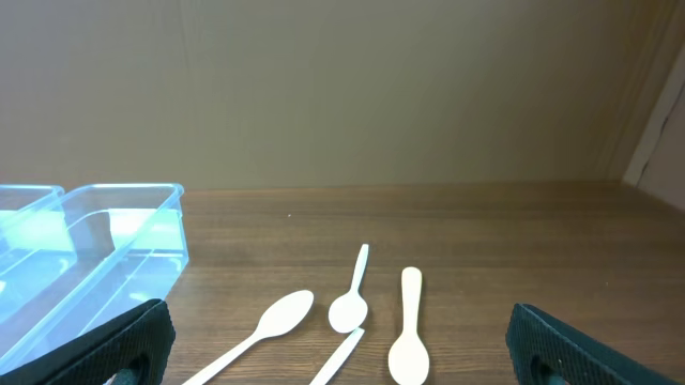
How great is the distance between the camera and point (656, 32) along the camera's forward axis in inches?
20.93

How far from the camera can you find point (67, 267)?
0.406m

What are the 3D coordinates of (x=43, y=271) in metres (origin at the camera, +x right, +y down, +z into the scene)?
(-0.329, 0.089, 0.382)

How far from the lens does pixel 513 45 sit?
534 millimetres

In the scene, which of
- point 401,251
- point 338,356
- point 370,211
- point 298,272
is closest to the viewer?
point 338,356

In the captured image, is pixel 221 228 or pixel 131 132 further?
pixel 131 132

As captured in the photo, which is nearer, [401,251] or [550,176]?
[401,251]

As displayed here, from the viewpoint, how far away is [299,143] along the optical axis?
597 mm

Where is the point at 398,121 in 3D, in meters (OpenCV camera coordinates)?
(0.100, -0.117, 0.584)

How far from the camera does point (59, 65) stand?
52.8 centimetres

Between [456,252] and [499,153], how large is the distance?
0.860ft

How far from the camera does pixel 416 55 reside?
1.764 feet

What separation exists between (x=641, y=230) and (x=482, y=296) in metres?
0.300

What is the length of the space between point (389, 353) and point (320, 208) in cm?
28.9

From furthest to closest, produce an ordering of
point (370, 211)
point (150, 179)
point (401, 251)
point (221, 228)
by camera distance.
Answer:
point (150, 179), point (370, 211), point (221, 228), point (401, 251)

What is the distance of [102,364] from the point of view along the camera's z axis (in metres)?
0.068

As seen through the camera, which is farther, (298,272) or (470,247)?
(470,247)

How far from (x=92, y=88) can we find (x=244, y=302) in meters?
0.442

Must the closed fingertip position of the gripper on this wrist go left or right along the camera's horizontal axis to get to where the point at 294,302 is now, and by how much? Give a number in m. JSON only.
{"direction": "left", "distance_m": 0.046}

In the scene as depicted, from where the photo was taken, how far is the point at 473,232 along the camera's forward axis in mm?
485

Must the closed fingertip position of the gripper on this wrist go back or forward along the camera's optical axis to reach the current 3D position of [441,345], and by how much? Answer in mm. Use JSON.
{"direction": "forward", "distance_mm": 217}

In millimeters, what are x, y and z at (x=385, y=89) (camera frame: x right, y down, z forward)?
(75, -164, 559)

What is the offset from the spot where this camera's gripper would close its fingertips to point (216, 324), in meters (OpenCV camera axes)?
(-0.120, 0.096, 0.243)

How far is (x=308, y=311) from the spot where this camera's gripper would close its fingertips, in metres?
0.274

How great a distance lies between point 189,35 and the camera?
1.687 feet

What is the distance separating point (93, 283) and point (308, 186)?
1.329 feet

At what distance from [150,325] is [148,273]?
0.350 meters
